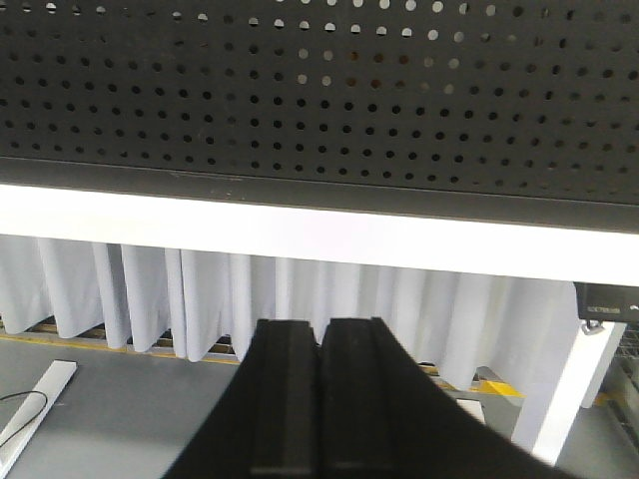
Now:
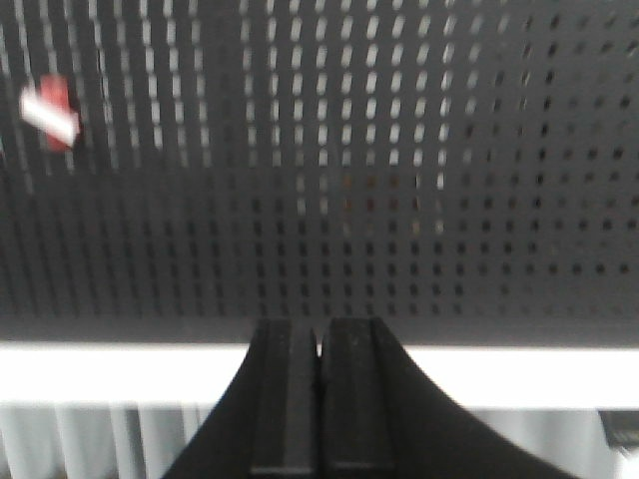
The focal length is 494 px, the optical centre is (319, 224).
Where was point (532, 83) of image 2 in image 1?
out of view
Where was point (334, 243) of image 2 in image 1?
[335, 98]
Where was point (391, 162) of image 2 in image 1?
[408, 7]
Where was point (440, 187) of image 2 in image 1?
[457, 41]
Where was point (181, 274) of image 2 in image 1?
[169, 119]
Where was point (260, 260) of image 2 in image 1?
[254, 110]
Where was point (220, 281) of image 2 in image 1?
[211, 130]
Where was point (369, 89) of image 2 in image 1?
out of view
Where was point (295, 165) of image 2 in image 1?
[299, 1]
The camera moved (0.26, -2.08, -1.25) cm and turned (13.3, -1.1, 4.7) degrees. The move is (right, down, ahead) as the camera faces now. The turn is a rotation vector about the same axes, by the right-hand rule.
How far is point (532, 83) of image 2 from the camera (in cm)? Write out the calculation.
Same point in image 1: out of view, so can't triangulate
Depth by eye ≈ 31.6 cm
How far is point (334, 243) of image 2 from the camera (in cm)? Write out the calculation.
Same point in image 1: (335, 98)
Lens distortion: small
With the camera's turn undone = (335, 98) rotated by (-13.3, 1.1, -4.7) degrees = (338, 214)
Shift in y = 214 - 243 = -29 px
Pixels from centre = 214 - 224 = -10 px
Depth = (focal length · move down - pixels from centre · move ahead) / shift = (494 · (-2.08) - (-10) · (-1.25)) / (-29) = (-1027.52 - 12.5) / (-29) = -1040.02 / (-29) = 35.9 cm
